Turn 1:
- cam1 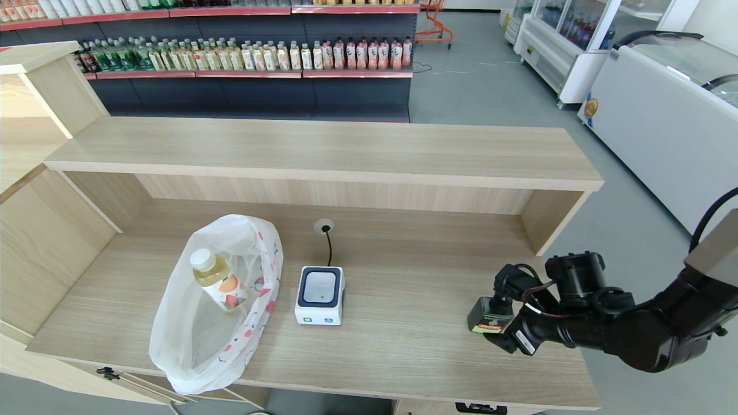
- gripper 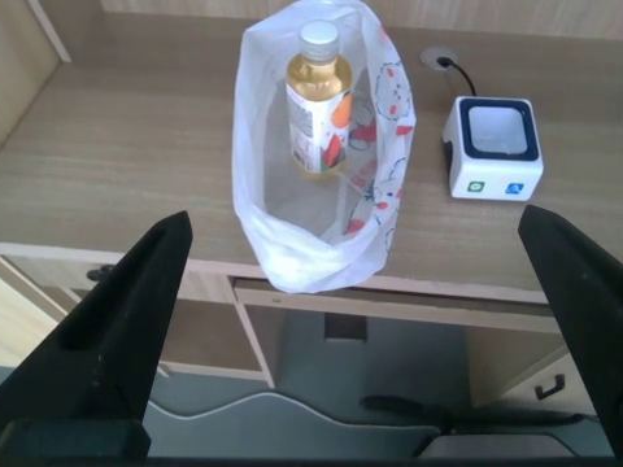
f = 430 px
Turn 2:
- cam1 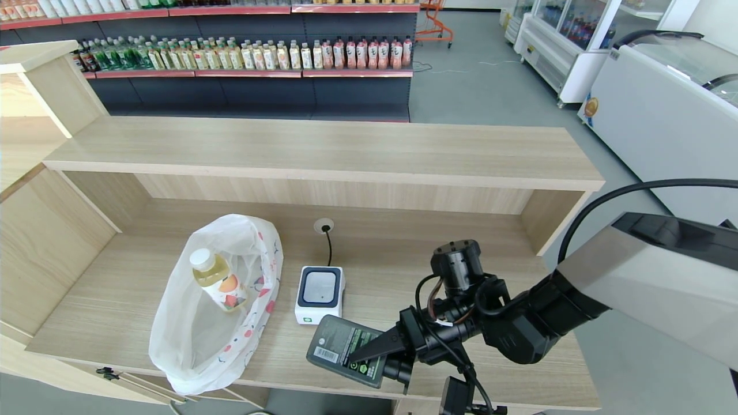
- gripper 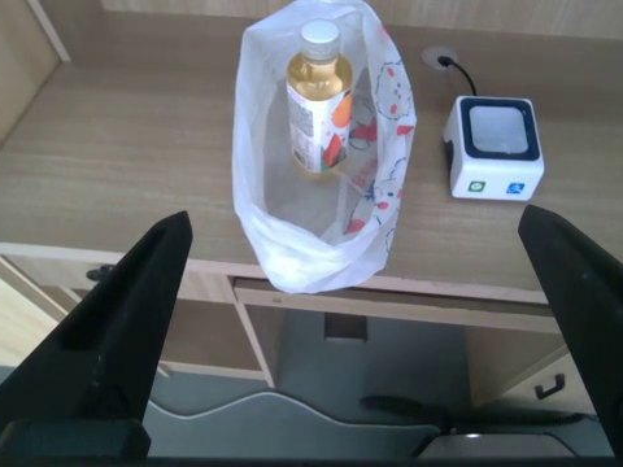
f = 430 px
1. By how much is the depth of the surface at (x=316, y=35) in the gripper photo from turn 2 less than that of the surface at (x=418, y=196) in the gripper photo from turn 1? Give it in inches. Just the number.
4.8
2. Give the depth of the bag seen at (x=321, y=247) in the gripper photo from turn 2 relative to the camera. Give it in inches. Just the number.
14.4
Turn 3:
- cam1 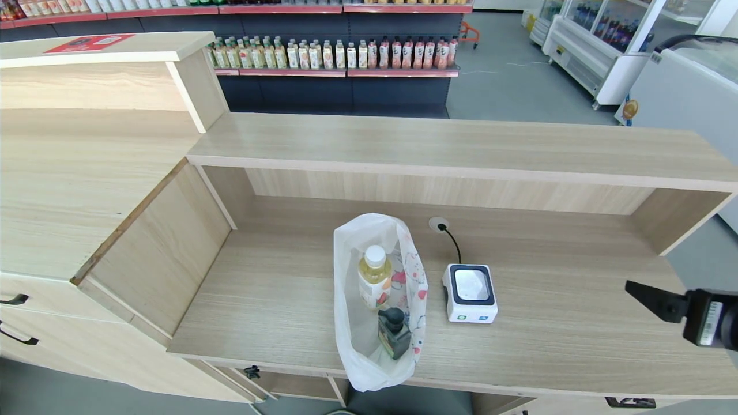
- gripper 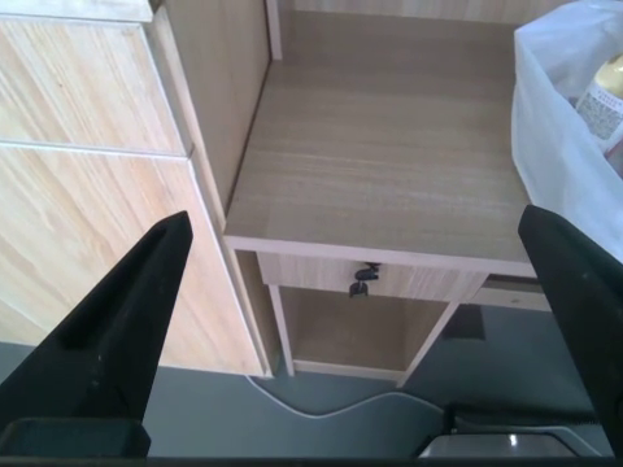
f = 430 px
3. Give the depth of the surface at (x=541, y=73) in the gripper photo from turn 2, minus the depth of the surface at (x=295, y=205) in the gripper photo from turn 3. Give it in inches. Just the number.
5.4
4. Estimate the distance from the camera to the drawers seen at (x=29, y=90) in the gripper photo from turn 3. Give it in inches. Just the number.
13.5
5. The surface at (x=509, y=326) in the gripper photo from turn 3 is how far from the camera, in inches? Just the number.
44.4
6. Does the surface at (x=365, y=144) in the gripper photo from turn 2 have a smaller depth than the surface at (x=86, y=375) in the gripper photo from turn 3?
No.
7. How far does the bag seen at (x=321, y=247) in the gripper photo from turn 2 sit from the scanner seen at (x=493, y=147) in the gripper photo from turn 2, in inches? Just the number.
9.5
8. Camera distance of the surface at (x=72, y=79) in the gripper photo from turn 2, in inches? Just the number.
24.1
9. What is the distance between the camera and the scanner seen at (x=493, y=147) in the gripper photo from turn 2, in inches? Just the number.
18.5
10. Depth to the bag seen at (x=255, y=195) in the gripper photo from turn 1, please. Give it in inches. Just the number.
15.2
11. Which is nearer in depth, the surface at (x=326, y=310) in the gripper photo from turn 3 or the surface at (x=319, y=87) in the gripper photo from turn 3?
surface at (x=319, y=87) in the gripper photo from turn 3
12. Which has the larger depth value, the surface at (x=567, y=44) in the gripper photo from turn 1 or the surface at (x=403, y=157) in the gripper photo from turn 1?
surface at (x=567, y=44) in the gripper photo from turn 1
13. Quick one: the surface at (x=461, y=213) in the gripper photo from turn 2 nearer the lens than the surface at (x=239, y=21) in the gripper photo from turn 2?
Yes.
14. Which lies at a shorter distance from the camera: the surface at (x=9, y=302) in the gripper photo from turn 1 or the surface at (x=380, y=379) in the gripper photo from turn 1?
surface at (x=9, y=302) in the gripper photo from turn 1
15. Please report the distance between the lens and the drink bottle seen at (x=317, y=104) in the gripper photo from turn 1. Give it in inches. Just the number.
16.4
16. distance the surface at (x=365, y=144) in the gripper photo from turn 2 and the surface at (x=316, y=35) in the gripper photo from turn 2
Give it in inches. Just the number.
7.1
